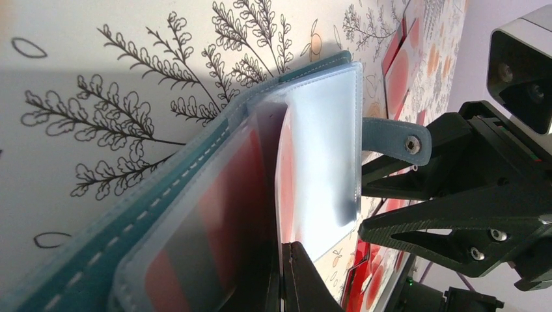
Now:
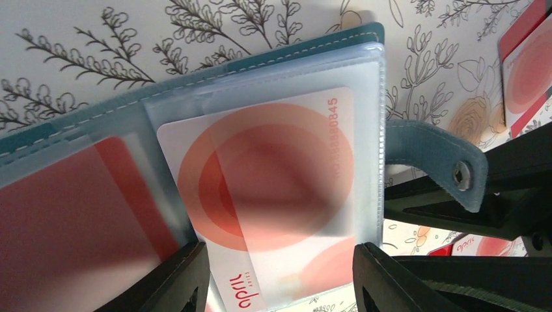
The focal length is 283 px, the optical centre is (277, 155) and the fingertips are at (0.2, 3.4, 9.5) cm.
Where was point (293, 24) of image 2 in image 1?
[287, 40]
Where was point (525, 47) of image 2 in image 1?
[393, 67]
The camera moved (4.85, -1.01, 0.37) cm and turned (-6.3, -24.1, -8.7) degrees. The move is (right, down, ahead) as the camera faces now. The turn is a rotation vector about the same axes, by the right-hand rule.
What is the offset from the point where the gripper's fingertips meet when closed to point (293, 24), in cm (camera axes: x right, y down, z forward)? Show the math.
In image 1: (287, 40)
Lens distortion: small
With the camera's turn undone = (287, 40) rotated by (6.3, 24.1, 8.7) degrees = (445, -3)
Parallax in x = 445 - 293 = 152 px
Pixels from centre = 445 - 277 = 168 px
Depth = (focal length × move right - pixels from centre × move ahead) / parallax = (283 × 4.85 - 168 × 0.37) / 152 = (1372.55 - 62.16) / 152 = 1310.39 / 152 = 8.6 cm
Right of the camera = (x - centre x) × depth / focal length = (293 - 277) × 8.6 / 283 = 0.5 cm
Down from the camera = (y - centre y) × depth / focal length = (24 - 155) × 8.6 / 283 = -4.0 cm
From the fingertips = (right, down, depth) - fingertips = (0.5, -4.0, 8.6) - (0.2, 3.4, 9.5) = (0.3, -7.4, -0.9) cm
If I closed now, would that point be between the fingertips? no
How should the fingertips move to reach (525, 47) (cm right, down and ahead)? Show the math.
In image 1: (393, 67)
Lens distortion: small
With the camera's turn undone = (393, 67) rotated by (6.3, 24.1, 8.7) degrees = (609, 30)
Parallax in x = 609 - 525 = 84 px
Pixels from centre = 609 - 277 = 332 px
Depth = (focal length × move right - pixels from centre × move ahead) / parallax = (283 × 4.85 - 332 × 0.37) / 84 = (1372.55 - 122.84) / 84 = 1249.71 / 84 = 14.9 cm
Right of the camera ≈ 13.3 cm
Down from the camera ≈ -5.8 cm
From the fingertips = (right, down, depth) - fingertips = (13.3, -5.8, 14.9) - (0.2, 3.4, 9.5) = (13.1, -9.2, 5.4) cm
If I closed now, would that point be between the fingertips? no
